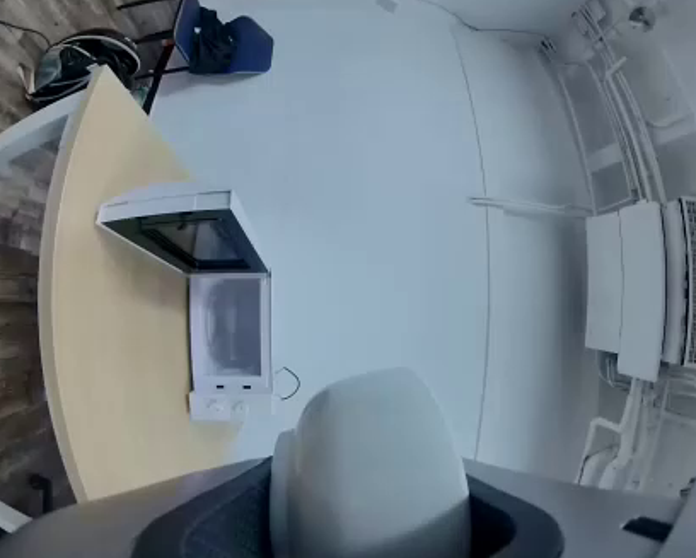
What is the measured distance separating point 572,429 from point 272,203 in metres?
2.570

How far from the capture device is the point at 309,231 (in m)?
1.235

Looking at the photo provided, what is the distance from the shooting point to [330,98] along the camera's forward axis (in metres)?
1.334

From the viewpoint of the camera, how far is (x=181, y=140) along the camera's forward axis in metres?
1.187

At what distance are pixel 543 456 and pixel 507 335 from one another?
106.1cm

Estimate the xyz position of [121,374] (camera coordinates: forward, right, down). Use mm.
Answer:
(339, -396, 149)

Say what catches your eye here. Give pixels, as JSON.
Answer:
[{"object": "bowl", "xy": [371, 483]}]

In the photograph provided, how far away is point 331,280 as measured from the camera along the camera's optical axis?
1.225m

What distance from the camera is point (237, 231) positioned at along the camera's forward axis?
402mm

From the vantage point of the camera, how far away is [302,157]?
1271 mm

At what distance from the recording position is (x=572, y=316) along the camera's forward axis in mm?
1458

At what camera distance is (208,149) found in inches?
47.46

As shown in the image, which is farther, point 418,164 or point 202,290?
point 418,164

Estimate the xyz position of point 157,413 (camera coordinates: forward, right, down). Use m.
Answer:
(0.426, -0.414, 0.274)

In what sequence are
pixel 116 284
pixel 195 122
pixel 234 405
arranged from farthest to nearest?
1. pixel 195 122
2. pixel 234 405
3. pixel 116 284

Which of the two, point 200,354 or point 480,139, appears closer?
point 200,354

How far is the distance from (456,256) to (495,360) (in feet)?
2.118

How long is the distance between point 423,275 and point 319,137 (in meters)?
0.892
